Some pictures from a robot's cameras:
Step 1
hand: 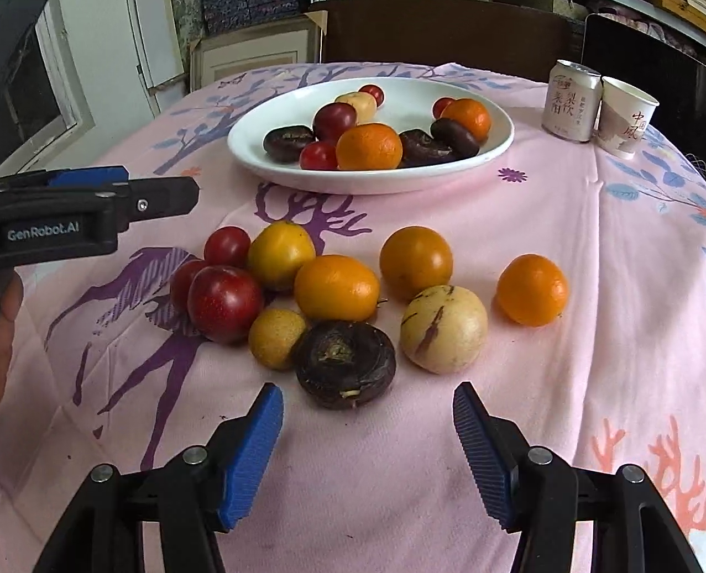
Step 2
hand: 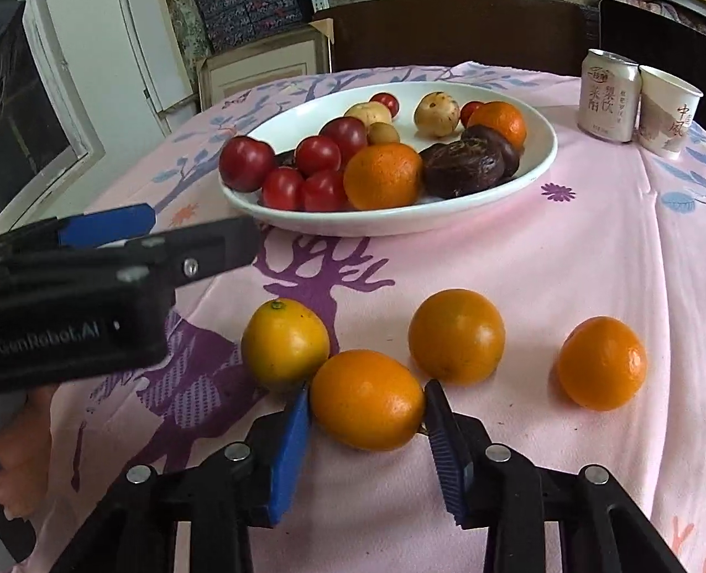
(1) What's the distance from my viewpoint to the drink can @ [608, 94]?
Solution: About 0.213 m.
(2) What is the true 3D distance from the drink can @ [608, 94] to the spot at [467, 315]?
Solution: About 0.291 m.
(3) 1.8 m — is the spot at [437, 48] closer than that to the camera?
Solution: Yes.
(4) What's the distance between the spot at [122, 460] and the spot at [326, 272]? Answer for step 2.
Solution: About 0.154 m.
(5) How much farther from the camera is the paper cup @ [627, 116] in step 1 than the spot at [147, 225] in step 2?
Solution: 0.068 m.
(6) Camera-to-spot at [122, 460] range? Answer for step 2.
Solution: About 0.131 m.
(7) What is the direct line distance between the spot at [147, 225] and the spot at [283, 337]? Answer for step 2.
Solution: About 0.121 m.
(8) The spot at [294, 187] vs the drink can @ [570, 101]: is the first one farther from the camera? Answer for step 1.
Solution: No.
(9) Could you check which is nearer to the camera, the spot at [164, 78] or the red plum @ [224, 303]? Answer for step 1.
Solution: The red plum @ [224, 303].
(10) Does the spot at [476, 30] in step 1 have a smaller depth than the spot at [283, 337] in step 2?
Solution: No.
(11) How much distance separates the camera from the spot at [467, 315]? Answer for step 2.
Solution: About 0.115 m.
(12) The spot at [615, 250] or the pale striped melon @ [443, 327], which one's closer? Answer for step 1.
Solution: The pale striped melon @ [443, 327].
